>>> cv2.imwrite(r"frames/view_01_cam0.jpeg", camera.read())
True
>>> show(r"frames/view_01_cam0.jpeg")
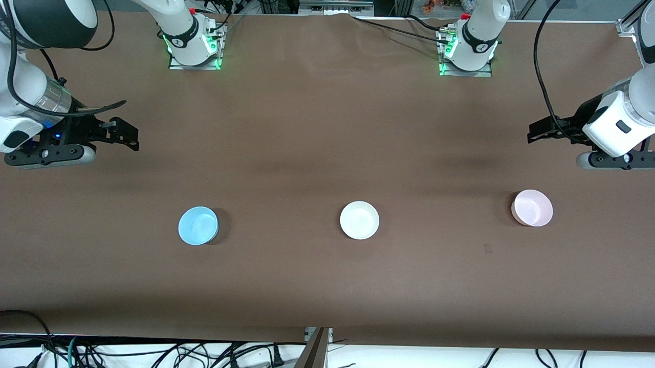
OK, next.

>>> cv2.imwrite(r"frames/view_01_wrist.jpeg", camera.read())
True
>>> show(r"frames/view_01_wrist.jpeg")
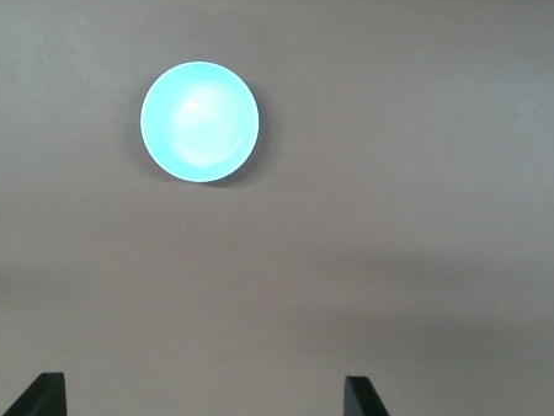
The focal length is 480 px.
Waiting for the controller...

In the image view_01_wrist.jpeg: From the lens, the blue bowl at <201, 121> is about 51.4 cm away.
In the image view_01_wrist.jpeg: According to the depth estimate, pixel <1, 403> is 55.2 cm from the camera.
